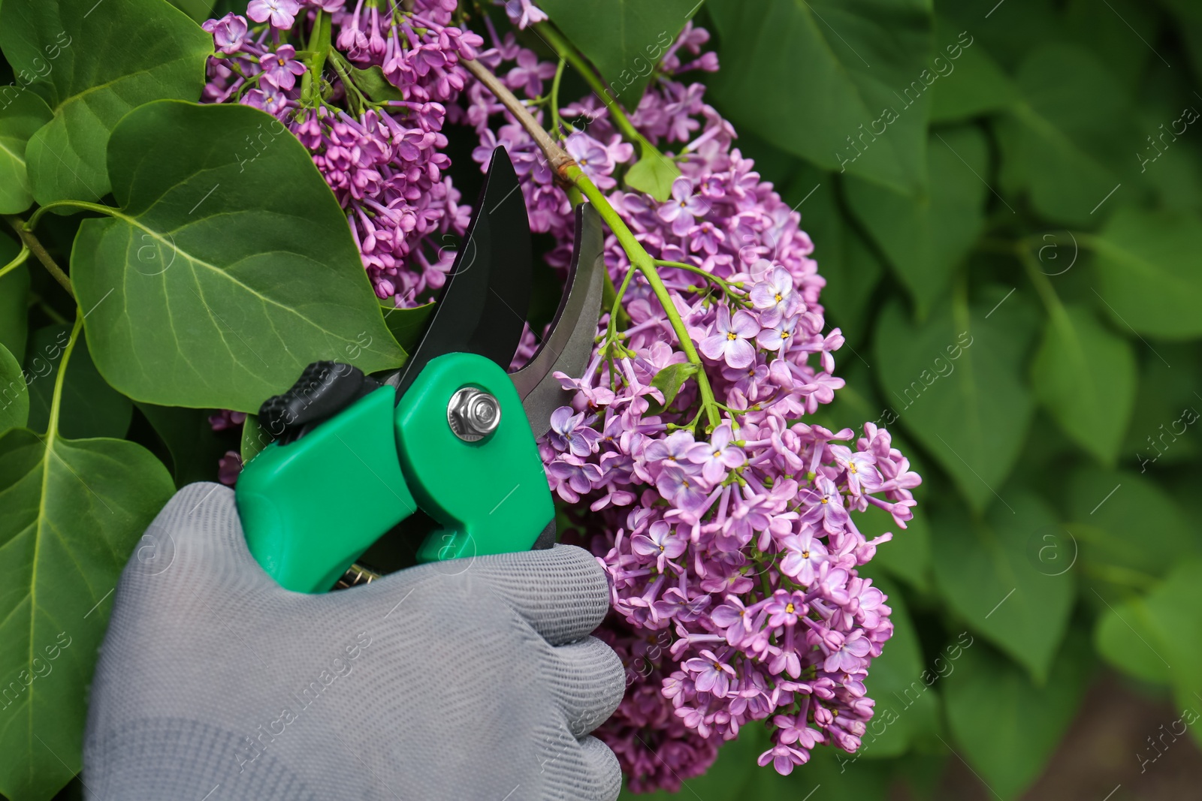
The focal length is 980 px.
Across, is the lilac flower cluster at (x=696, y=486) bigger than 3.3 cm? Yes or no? yes
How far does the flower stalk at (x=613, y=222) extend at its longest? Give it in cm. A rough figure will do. 12 cm
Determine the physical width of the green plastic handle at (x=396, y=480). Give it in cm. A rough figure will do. 4 cm
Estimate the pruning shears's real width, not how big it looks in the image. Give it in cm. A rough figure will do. 7 cm
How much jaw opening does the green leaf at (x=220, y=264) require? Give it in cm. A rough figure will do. 7 cm
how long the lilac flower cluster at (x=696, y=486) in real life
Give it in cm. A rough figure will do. 20 cm
